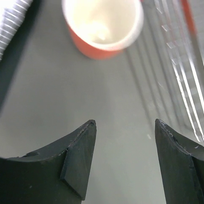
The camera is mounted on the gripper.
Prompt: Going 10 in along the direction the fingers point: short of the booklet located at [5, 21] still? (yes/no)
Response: no

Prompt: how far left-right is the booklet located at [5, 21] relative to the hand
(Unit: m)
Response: 0.160 m to the left

